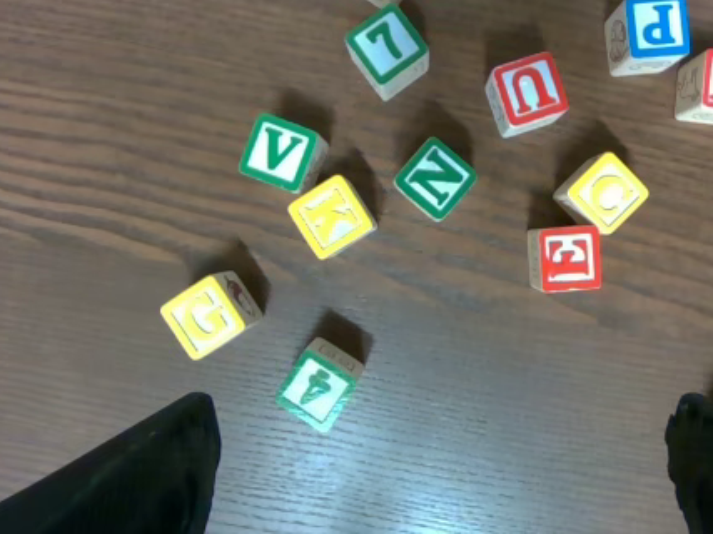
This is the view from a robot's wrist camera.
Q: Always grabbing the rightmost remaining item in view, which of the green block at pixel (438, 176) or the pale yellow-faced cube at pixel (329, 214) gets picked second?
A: the pale yellow-faced cube
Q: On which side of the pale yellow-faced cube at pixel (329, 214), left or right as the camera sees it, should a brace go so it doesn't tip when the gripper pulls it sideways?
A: right
